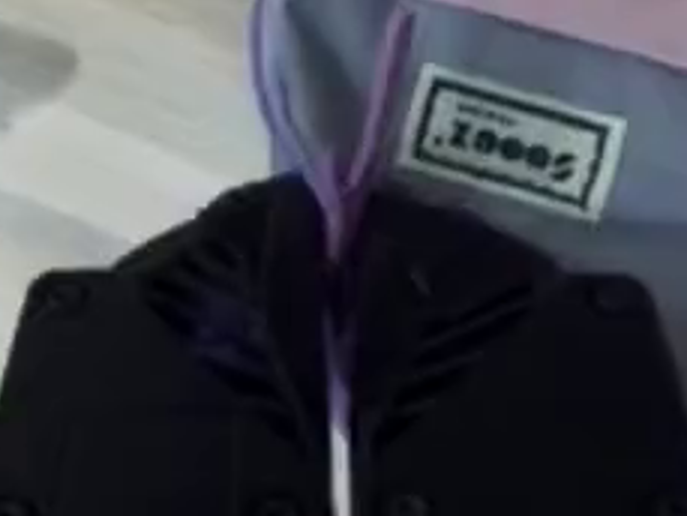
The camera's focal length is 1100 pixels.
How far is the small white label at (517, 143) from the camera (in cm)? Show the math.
True size ≈ 3.9 cm
Edge pixels: (408, 112), (613, 171)
Apparent size = sqrt((613 - 408)^2 + (171 - 112)^2) = 213 px
Depth = focal length * true size / apparent size = 1100 * 3.9 / 213 = 20.1 cm
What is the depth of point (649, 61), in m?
0.20
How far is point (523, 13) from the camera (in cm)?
20.3
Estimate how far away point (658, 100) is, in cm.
20.2
